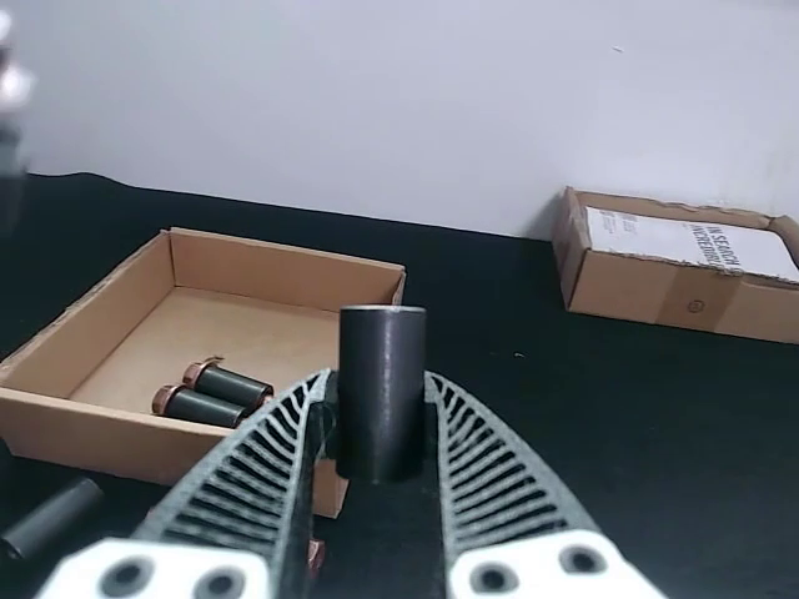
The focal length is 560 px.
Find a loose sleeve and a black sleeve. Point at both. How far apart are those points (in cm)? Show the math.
Loose sleeve: at (50, 518), depth ≈ 23.1 cm
Black sleeve: at (381, 351), depth ≈ 12.0 cm
Offset in the image plane ≈ 15.9 cm
Depth offset = 23.1 - 12.0 = 11.1 cm
Distance = sqrt(offset in the image plane^2 + depth offset^2) = sqrt(15.9^2 + 11.1^2) = 19.4 cm
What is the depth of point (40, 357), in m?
0.275
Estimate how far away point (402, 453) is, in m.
0.120
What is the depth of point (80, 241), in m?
0.456
